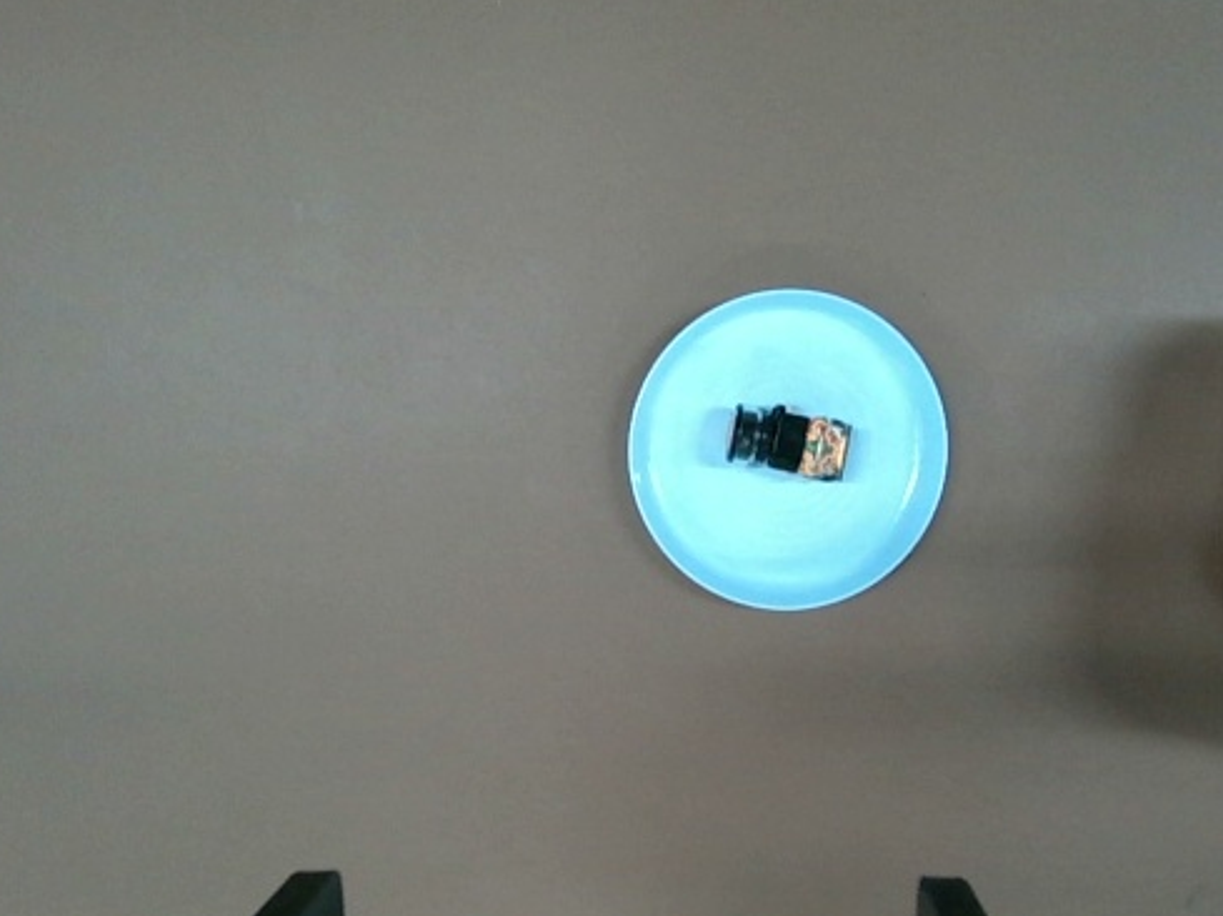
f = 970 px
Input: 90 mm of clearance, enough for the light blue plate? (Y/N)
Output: N
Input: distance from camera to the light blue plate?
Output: Roughly 587 mm from the viewpoint.
